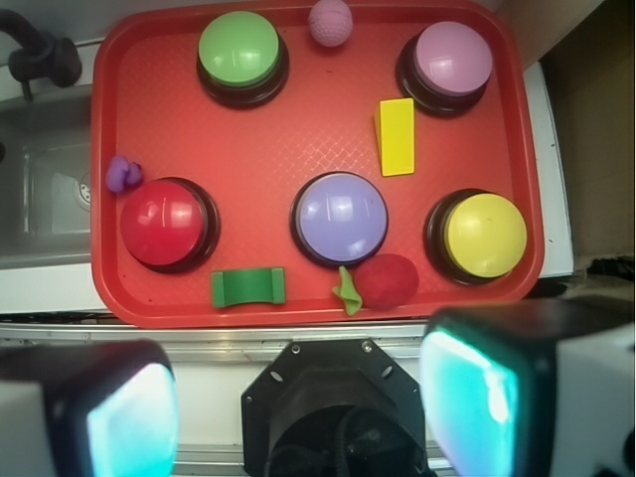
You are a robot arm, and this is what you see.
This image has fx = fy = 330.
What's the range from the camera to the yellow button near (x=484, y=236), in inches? About 10.6 inches.
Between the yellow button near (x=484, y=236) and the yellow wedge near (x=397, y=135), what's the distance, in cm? About 11.5 centimetres.
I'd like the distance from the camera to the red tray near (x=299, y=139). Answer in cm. About 30.8 centimetres.
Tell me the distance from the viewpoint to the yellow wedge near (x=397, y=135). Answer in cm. About 29.2 centimetres.
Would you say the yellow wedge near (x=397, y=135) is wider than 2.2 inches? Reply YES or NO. NO.
